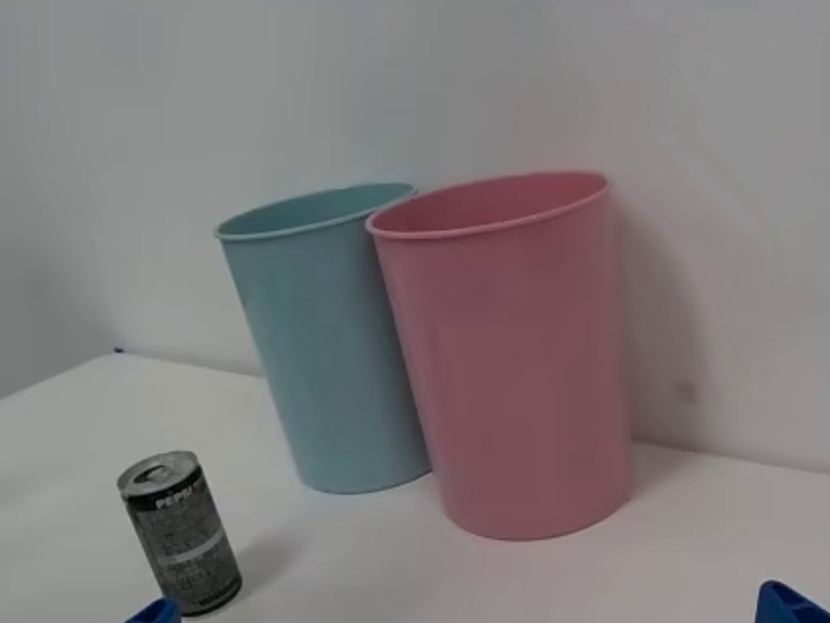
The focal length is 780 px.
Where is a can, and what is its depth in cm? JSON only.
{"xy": [180, 533], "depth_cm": 49.8}
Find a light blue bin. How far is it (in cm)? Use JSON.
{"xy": [328, 338], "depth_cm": 57.9}
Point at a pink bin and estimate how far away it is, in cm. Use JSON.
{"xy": [517, 353], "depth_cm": 47.9}
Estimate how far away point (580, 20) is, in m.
0.516
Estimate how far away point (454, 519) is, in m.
0.569
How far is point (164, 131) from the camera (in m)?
0.840
